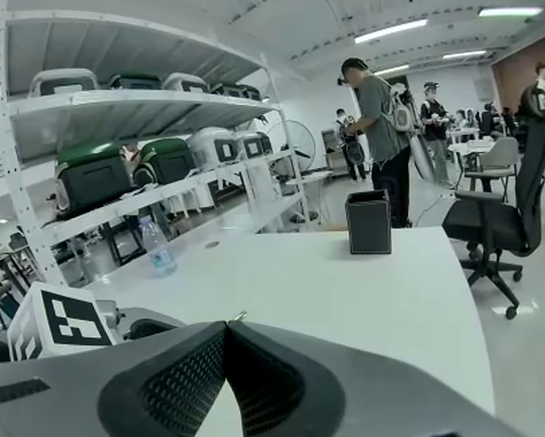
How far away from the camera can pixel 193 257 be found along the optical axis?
0.652 meters

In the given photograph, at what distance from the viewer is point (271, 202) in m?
1.826

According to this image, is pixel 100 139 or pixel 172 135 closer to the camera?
pixel 100 139

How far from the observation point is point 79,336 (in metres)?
0.092

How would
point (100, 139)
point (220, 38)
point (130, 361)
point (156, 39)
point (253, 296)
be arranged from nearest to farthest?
point (130, 361), point (253, 296), point (156, 39), point (100, 139), point (220, 38)

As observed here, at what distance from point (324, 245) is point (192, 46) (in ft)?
4.324

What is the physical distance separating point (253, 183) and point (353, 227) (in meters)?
1.784

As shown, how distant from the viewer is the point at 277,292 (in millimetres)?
394

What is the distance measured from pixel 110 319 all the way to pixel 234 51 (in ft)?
5.511

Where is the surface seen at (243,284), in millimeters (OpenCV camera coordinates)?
(-63, 150, 445)

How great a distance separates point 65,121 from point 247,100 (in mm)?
1099

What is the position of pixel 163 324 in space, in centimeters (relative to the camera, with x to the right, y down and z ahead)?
(-13.1, 13.4, 21.0)

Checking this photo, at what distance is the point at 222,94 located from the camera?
125.1 centimetres

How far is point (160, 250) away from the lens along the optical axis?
526mm

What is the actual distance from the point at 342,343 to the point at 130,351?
272 millimetres

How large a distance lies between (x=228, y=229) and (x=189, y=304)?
2.889 ft

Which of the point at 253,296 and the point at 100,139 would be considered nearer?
the point at 253,296

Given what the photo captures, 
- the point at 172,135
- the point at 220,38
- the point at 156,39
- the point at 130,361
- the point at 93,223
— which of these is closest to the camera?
the point at 130,361

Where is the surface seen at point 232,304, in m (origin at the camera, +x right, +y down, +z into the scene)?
(-0.075, 0.173, 0.382)

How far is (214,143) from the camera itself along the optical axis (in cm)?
108.4

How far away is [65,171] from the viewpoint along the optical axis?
1.528 ft

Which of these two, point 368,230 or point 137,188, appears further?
point 137,188

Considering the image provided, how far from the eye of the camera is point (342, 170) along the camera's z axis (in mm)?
4687
